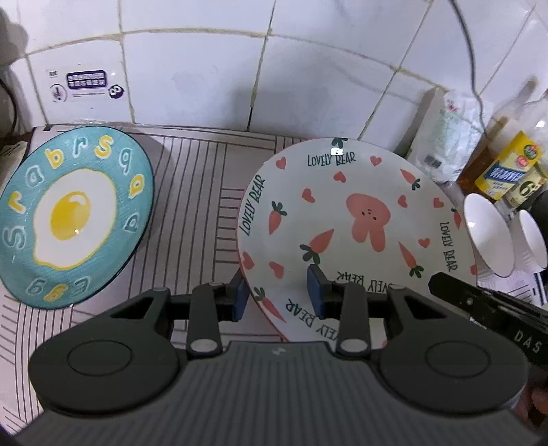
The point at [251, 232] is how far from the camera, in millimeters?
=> 154 mm
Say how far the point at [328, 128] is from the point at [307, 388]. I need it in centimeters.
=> 31.4 cm
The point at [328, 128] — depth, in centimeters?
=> 31.6 cm
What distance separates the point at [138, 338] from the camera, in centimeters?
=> 5.9 cm
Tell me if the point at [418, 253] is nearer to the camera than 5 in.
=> No
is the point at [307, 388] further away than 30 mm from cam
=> Yes
